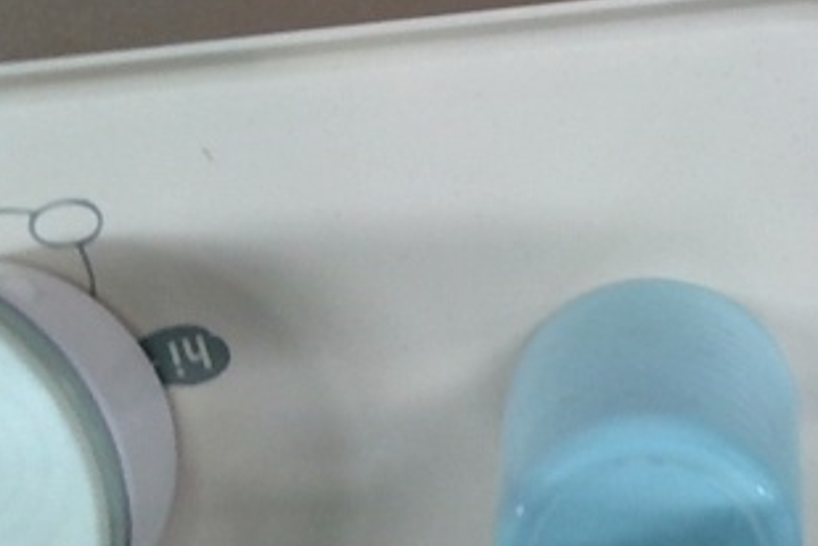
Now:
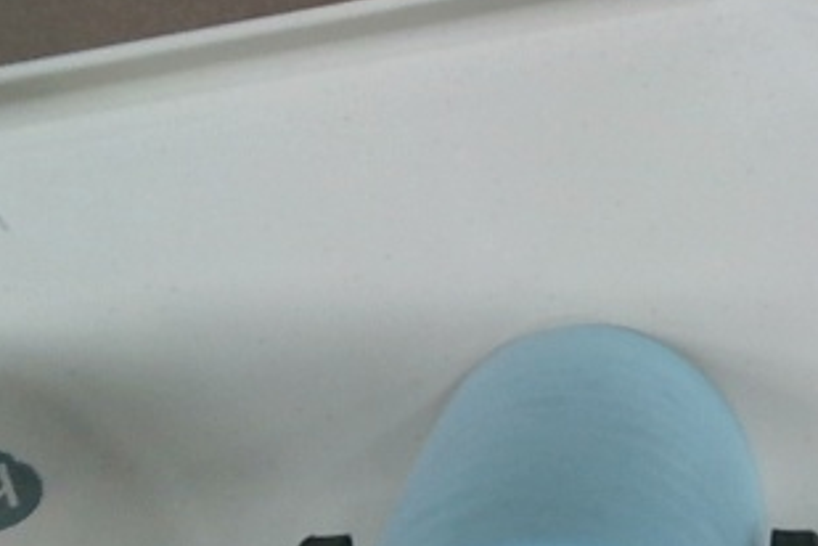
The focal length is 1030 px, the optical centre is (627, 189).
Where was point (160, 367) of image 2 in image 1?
[324, 273]
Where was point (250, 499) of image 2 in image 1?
[387, 375]
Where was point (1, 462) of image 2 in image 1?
[199, 334]
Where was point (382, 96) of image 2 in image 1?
[505, 80]
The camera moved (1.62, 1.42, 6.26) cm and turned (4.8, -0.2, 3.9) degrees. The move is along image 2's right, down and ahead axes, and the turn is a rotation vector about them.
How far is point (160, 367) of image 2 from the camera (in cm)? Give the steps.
Match in image 1: (324, 273)
Lens distortion: small
With the camera's turn undone = (324, 273) rotated by (-4.8, 0.2, -3.9) degrees = (334, 381)
Disparity in x = 334 - 160 = 174 px
Pixels from centre = 334 - 627 = -293 px
Depth = (focal length · move right - pixels from centre · move ahead) / disparity = (1030 · 1.62 - (-293) · 6.26) / 174 = (1668.6 - (-1834.18)) / 174 = 3502.78 / 174 = 20.1 cm
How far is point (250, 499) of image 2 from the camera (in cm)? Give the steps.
Match in image 1: (387, 375)
Lens distortion: small
With the camera's turn undone = (387, 375) rotated by (-4.8, 0.2, -3.9) degrees = (403, 482)
Disparity in x = 403 - 250 = 153 px
Pixels from centre = 403 - 627 = -224 px
Depth = (focal length · move right - pixels from centre · move ahead) / disparity = (1030 · 1.62 - (-224) · 6.26) / 153 = (1668.6 - (-1402.24)) / 153 = 3070.84 / 153 = 20.1 cm
